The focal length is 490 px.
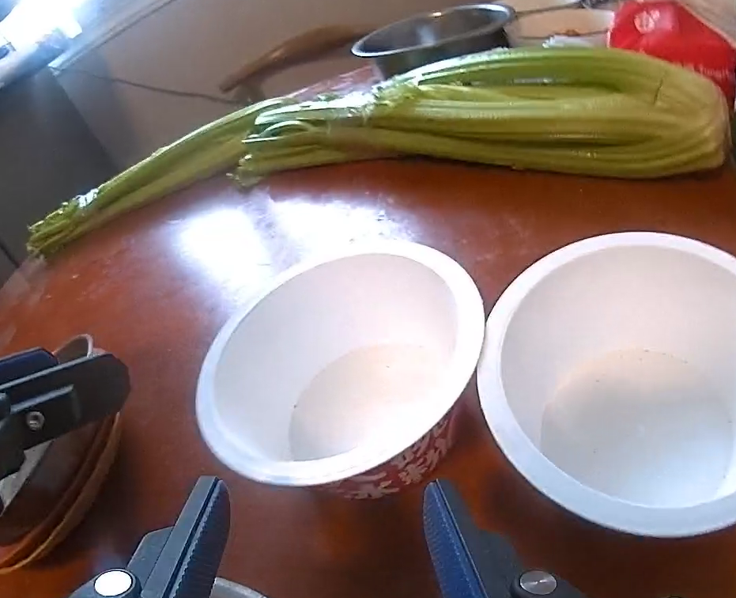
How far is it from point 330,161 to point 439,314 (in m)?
0.256

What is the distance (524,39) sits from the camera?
35.1 cm

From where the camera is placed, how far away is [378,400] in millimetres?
198

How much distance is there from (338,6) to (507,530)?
128.6 cm

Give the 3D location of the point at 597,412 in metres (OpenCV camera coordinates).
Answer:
(0.084, 0.039, 0.161)

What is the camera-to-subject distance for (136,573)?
71 millimetres

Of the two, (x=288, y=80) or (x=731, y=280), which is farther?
(x=288, y=80)

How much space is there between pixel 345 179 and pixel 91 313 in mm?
247

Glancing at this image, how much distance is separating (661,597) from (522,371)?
90mm

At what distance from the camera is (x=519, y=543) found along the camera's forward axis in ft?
0.474

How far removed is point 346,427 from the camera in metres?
0.193

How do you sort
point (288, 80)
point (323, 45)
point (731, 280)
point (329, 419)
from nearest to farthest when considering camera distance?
1. point (731, 280)
2. point (329, 419)
3. point (323, 45)
4. point (288, 80)

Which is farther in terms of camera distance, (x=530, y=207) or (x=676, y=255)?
(x=530, y=207)

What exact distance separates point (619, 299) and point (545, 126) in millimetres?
147

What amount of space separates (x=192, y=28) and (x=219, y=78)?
0.552 feet

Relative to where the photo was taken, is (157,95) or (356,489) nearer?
(356,489)

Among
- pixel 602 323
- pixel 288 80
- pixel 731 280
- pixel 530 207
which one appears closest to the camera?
pixel 731 280

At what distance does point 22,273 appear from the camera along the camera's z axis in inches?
22.39

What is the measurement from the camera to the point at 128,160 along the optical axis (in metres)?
1.323

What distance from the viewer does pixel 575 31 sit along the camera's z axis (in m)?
0.391

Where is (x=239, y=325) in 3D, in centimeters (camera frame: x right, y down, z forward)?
(-5.2, 1.0, 19.5)

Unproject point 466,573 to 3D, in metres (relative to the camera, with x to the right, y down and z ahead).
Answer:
(0.019, 0.049, 0.078)

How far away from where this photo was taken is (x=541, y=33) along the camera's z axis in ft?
1.289
